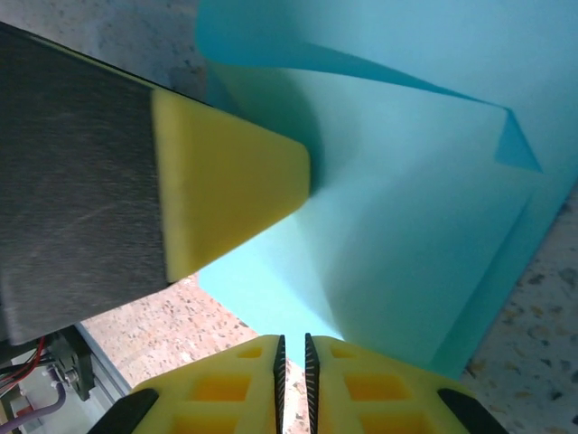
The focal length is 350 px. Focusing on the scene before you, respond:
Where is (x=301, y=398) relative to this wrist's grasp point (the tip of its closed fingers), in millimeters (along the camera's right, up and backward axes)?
(2, -26, -28)

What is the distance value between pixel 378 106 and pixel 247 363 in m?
0.06

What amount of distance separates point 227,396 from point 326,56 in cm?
7.6

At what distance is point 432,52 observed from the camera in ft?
0.22

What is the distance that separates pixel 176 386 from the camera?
0.06 meters

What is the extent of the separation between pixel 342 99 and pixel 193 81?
56 mm

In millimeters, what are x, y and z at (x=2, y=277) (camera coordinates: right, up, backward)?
(-51, -10, -62)

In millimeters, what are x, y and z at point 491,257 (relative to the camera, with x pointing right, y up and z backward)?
(39, -7, -69)

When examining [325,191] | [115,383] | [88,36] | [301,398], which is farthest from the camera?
[115,383]

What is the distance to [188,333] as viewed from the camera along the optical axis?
0.533 feet

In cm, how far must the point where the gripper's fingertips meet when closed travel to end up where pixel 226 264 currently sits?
4.7

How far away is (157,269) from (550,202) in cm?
7.1

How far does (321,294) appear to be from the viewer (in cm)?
10.1

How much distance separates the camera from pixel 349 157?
0.08m

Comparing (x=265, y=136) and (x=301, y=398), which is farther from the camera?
(x=301, y=398)

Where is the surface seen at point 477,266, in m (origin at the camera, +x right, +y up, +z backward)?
(0.038, -0.009, -0.071)

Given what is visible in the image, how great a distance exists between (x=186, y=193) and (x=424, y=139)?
4.8 centimetres

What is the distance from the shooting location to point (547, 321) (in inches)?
2.58

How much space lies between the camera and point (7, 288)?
0.205ft

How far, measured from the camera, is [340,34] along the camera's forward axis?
0.251 ft

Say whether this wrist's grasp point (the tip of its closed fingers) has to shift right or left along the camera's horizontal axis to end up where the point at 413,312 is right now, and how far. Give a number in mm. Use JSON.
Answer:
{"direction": "right", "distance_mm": 28}

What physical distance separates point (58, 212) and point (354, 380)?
6.3 cm

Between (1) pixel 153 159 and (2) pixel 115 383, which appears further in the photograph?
(2) pixel 115 383

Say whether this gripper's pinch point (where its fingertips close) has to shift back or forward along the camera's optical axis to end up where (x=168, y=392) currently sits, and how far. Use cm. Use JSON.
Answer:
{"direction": "back", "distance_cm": 3.2}

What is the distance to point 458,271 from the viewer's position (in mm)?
74

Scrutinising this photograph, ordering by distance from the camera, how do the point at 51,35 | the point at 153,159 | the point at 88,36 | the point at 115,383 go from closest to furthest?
1. the point at 153,159
2. the point at 88,36
3. the point at 51,35
4. the point at 115,383

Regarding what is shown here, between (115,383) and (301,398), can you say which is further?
(115,383)
